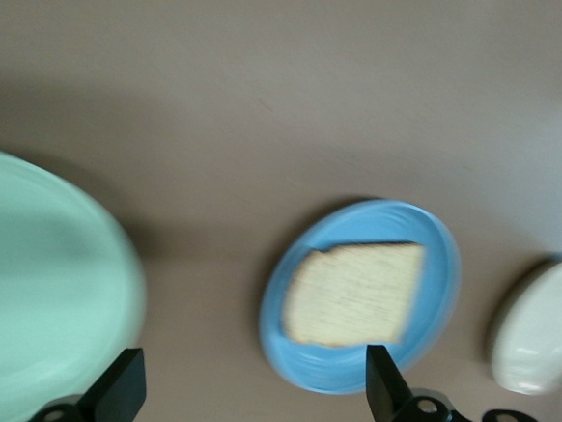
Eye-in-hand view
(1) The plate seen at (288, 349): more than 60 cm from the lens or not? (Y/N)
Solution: N
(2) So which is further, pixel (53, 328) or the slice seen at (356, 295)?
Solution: The slice seen at (356, 295) is farther.
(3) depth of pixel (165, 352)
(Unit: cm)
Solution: It's 31.6 cm away.
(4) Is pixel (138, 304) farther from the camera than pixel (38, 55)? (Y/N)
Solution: Y
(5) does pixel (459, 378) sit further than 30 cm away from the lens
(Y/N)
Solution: Y
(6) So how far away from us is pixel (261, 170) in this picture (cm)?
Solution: Around 29.8 cm.
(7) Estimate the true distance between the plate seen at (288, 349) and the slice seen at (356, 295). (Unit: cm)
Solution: approx 8.1 cm
